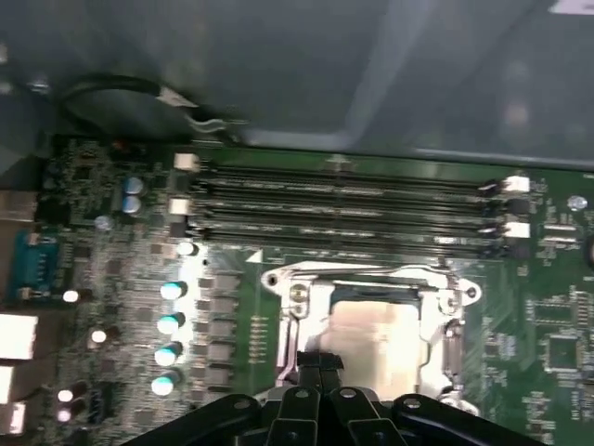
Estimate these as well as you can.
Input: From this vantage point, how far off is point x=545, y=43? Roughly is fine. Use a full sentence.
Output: Point x=545, y=43 lies at roughly 4 inches from the camera.
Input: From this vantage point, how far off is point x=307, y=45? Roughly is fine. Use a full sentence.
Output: Point x=307, y=45 lies at roughly 4 inches from the camera.
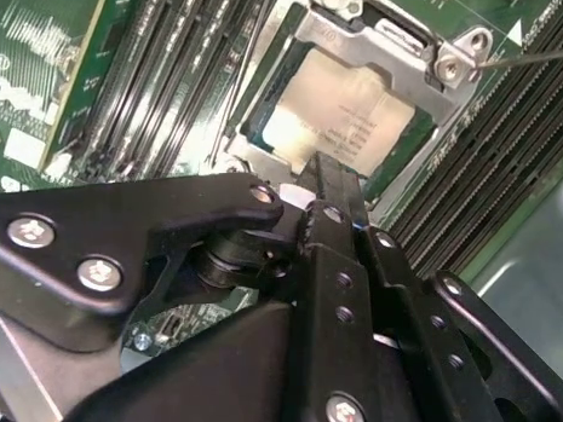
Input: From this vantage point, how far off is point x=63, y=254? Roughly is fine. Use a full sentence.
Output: Point x=63, y=254 lies at roughly 3 inches from the camera.
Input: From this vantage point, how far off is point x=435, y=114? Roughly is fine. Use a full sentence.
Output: Point x=435, y=114 lies at roughly 7 inches from the camera.
